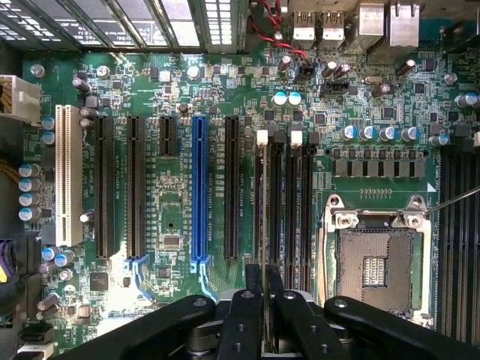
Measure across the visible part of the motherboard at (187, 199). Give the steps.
Physical size ~ 26.4 cm
Edges: (37, 203), (438, 193)
Apparent size = sqrt((438 - 37)**2 + (203 - 193)**2) = 401 px
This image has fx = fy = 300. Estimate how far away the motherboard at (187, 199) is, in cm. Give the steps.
Distance = focal length * physical size / apparent size = 300 * 26.4 / 401 = 19.8 cm
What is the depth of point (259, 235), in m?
0.19
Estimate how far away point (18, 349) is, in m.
0.19
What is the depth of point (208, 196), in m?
0.19
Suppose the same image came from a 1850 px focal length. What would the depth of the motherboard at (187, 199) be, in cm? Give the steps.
Distance = focal length * physical size / apparent size = 1850 * 26.4 / 401 = 121.8 cm
